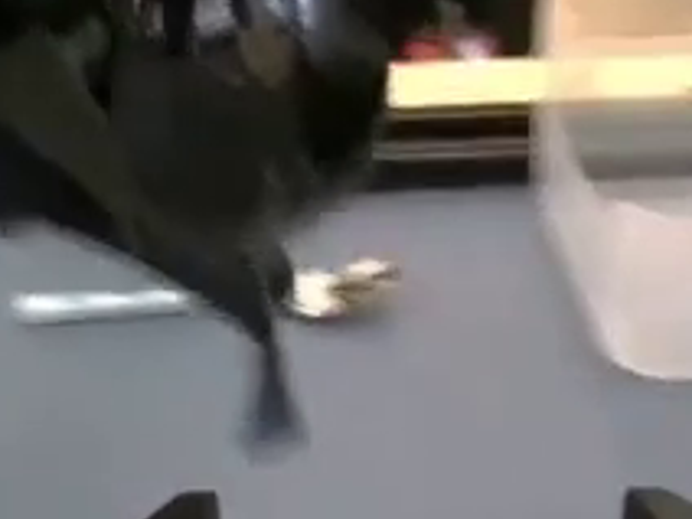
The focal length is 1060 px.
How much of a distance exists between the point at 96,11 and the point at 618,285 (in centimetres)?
28.8

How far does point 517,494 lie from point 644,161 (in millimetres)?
262

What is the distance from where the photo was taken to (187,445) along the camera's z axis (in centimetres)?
43.6

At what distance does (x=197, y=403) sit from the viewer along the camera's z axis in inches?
18.12

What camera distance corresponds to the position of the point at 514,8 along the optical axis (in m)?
2.642

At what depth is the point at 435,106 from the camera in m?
0.691

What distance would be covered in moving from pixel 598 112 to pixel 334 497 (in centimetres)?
28.8

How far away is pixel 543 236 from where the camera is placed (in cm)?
58.2

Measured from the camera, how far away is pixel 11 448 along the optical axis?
436 mm

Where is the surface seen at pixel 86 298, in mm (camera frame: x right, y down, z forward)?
(-129, 20, 527)

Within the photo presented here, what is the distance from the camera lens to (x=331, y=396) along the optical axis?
0.463 metres

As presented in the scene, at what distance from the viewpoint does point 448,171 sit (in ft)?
2.069

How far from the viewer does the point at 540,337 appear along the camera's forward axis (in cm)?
50.1

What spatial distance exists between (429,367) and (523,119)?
0.243m

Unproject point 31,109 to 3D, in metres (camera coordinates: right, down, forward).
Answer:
(-0.064, -0.030, 0.219)

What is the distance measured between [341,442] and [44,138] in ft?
0.815

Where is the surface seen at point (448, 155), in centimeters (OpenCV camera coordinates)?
(5.9, -5.9, 63.3)
